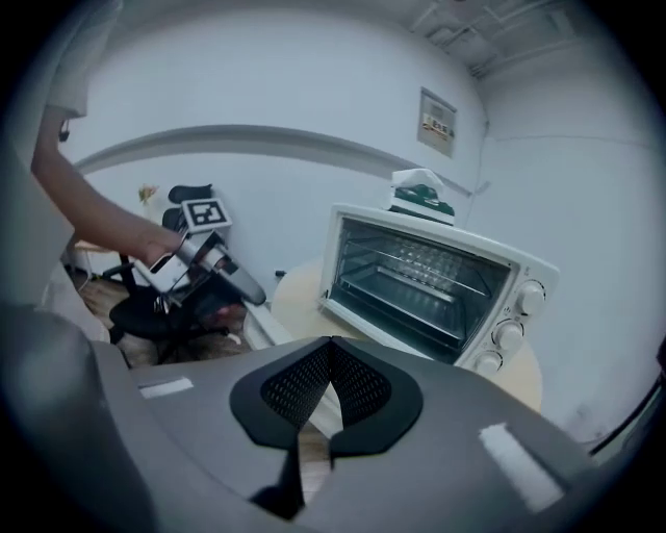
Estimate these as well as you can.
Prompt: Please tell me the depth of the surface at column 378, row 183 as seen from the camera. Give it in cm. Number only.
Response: 115.6

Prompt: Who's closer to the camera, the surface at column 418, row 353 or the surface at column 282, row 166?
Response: surface at column 418, row 353

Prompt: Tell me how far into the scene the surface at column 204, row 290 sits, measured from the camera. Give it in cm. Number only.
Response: 19.8

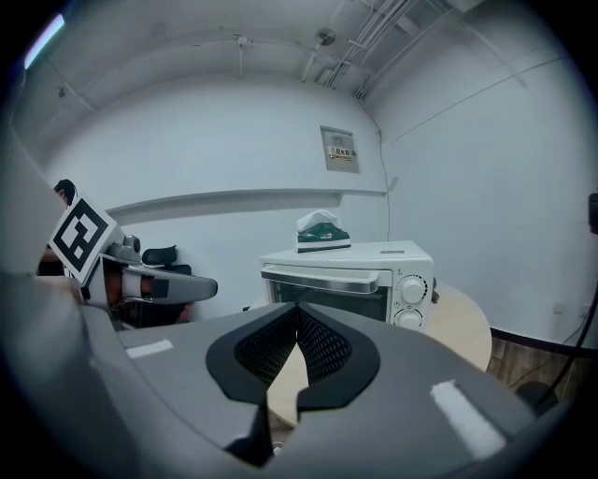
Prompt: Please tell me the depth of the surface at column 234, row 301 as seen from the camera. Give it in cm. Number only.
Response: 115.0

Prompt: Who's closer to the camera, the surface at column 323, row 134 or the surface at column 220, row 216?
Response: surface at column 220, row 216

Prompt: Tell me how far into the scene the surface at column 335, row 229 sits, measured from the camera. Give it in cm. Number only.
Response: 40.9

